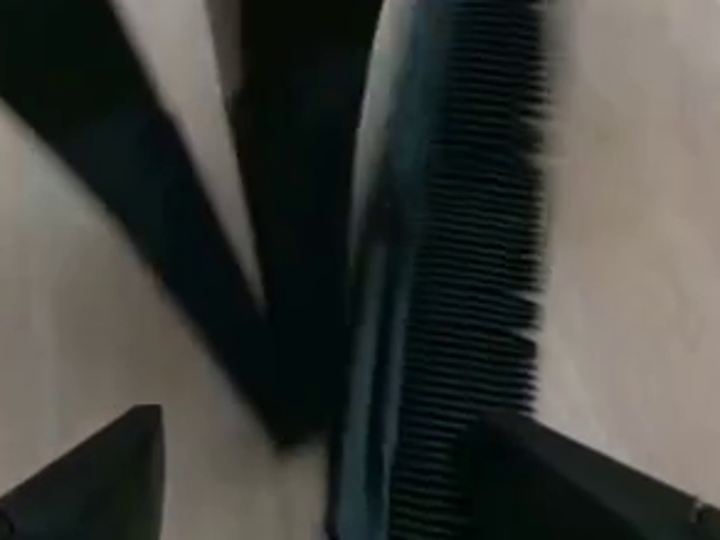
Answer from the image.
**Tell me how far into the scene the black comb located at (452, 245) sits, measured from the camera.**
It's roughly 0.12 m from the lens.

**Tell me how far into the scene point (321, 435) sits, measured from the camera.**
It's roughly 0.11 m from the lens.

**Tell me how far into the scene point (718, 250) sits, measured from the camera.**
It's roughly 0.12 m from the lens.

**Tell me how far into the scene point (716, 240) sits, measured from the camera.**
It's roughly 0.12 m from the lens.

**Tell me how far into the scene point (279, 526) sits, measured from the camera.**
It's roughly 0.10 m from the lens.

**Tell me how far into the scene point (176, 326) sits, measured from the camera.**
It's roughly 0.12 m from the lens.

